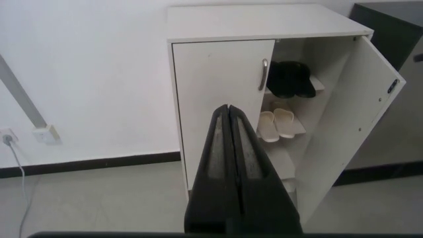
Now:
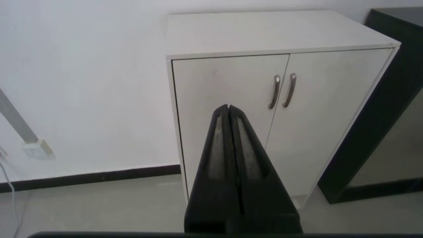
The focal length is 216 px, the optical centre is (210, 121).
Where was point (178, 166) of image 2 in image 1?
[179, 153]
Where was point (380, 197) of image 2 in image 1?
[368, 182]
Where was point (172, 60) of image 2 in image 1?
[173, 43]
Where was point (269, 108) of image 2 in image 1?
[259, 89]
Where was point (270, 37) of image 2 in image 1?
[259, 25]
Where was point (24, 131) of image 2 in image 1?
[35, 117]
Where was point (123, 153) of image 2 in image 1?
[126, 140]
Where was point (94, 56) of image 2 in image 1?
[101, 45]
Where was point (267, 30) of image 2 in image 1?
[257, 20]
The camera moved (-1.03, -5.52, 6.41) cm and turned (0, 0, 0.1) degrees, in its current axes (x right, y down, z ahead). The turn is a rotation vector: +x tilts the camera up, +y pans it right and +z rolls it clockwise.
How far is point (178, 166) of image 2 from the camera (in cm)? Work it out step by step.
In image 1: (179, 153)
Lens distortion: small
Without the rotation = (179, 153) rotated by (0, 0, -0.1) degrees = (179, 153)
Shift in y = 153 - 166 = -13 px
Pixels from centre = 153 - 121 = 32 px
Depth = (focal length * move down - pixels from centre * move ahead) / shift = (216 * (-5.52) - 32 * 6.41) / (-13) = (-1192.32 - 205.12) / (-13) = -1397.44 / (-13) = 107.5 cm
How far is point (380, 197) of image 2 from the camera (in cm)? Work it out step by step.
In image 1: (368, 182)
Lens distortion: small
Without the rotation = (368, 182) rotated by (0, 0, -0.1) degrees = (368, 182)
Shift in y = 182 - 197 = -15 px
Pixels from centre = 182 - 121 = 61 px
Depth = (focal length * move down - pixels from centre * move ahead) / shift = (216 * (-5.52) - 61 * 6.41) / (-15) = (-1192.32 - 391.01) / (-15) = -1583.33 / (-15) = 105.6 cm
